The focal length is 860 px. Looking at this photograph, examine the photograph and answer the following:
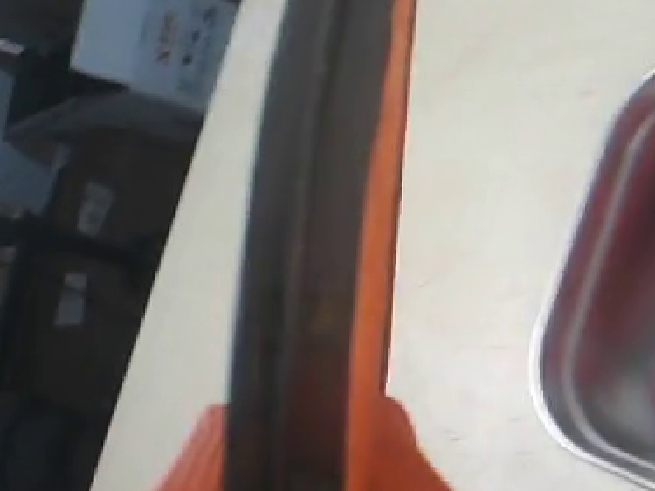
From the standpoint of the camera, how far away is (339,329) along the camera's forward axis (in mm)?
72

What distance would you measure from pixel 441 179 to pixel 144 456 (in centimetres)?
40.4

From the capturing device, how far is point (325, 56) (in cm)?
7.2

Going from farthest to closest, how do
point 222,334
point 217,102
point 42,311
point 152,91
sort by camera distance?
point 42,311 > point 152,91 > point 217,102 > point 222,334

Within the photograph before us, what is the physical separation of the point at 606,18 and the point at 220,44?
1.268 meters

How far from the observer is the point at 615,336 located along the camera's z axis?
33.9 centimetres

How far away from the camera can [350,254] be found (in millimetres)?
72

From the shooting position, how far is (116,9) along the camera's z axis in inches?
60.82

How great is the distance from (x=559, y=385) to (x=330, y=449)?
0.876 ft

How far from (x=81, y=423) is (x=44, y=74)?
1.099 m

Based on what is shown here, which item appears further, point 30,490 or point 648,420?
point 30,490

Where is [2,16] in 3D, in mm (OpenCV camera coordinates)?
(-797, -561, 2084)

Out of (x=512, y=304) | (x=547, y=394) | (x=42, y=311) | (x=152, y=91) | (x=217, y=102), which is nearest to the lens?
(x=547, y=394)

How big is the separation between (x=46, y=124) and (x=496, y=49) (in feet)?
5.230

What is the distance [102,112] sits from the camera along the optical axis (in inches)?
68.93

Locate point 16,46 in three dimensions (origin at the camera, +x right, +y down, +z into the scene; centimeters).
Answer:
(-80.3, -51.5, 219.7)

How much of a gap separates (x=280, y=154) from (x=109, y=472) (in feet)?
2.658

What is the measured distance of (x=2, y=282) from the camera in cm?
181.9

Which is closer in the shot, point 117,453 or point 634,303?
point 634,303

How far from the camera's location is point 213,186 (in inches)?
32.24

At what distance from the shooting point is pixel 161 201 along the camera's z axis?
76.12 inches

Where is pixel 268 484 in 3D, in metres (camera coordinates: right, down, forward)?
(-0.005, 0.020, 0.072)
